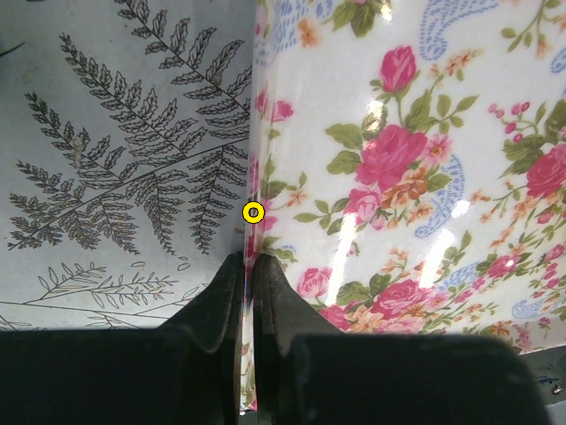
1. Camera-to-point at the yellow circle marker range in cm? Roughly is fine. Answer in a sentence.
It's about 13 cm away.
